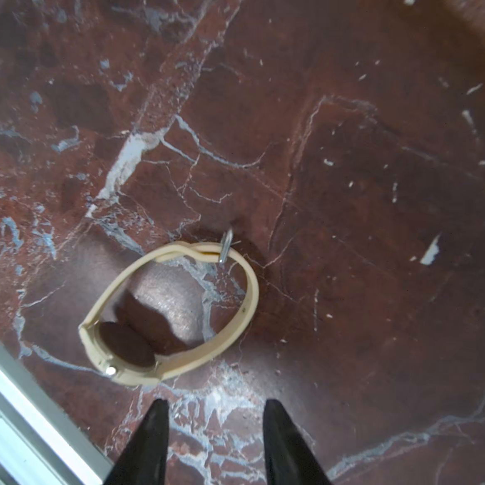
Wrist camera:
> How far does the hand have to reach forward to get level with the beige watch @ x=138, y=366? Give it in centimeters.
2.1 centimeters
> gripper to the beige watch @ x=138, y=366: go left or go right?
Left
